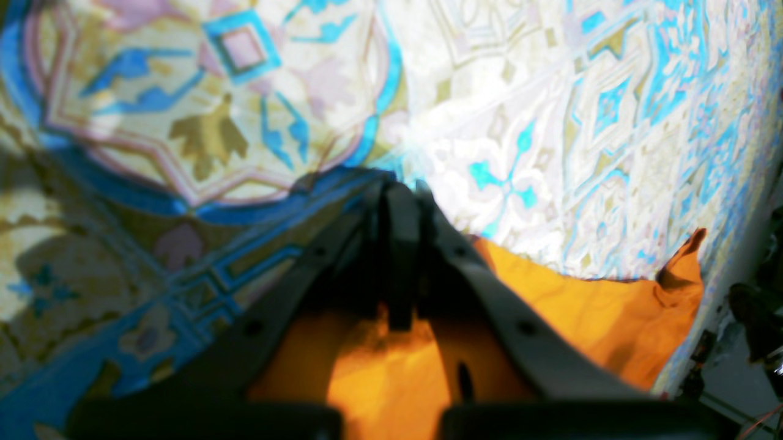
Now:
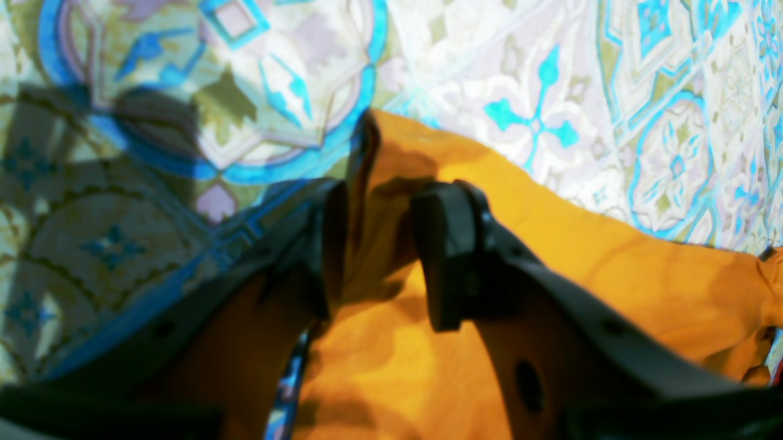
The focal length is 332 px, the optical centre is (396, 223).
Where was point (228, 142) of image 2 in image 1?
[208, 177]
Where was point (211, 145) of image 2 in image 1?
[187, 179]
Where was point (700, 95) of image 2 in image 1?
[627, 173]
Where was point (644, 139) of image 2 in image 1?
[582, 206]
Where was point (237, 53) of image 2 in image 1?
[240, 87]
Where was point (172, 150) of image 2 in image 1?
[137, 180]
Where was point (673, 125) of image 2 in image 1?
[604, 197]
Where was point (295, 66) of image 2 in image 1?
[301, 108]
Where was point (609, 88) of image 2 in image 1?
[566, 160]
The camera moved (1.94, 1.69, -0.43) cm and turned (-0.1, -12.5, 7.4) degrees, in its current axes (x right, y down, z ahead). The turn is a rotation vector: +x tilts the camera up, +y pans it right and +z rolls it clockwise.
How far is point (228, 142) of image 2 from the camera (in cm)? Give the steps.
In image 1: (208, 177)
Lens distortion: small
Corrected for the turn = (208, 177) rotated by (0.1, 12.5, -7.4) degrees = (290, 199)
Disparity in x = 290 - 228 = 62 px
Pixels from centre = 290 - 396 = -106 px
Depth = (focal length * move right - pixels from centre * move ahead) / disparity = (332 * 1.94 - (-106) * (-0.43)) / 62 = (644.08 - 45.58) / 62 = 598.5 / 62 = 9.7 cm
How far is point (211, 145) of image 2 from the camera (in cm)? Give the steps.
In image 1: (187, 179)
Lens distortion: small
Corrected for the turn = (187, 179) rotated by (0.1, 12.5, -7.4) degrees = (274, 203)
Disparity in x = 274 - 211 = 63 px
Pixels from centre = 274 - 396 = -122 px
Depth = (focal length * move right - pixels from centre * move ahead) / disparity = (332 * 1.94 - (-122) * (-0.43)) / 63 = (644.08 - 52.46) / 63 = 591.62 / 63 = 9.4 cm
